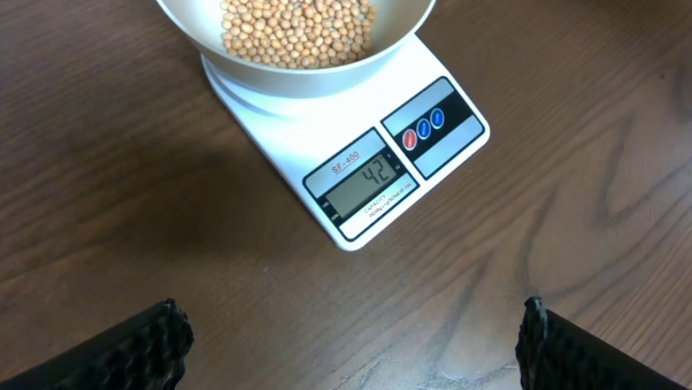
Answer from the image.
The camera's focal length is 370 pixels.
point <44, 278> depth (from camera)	255 mm
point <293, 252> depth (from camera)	273 mm
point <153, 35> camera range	304 mm
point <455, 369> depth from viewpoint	263 mm
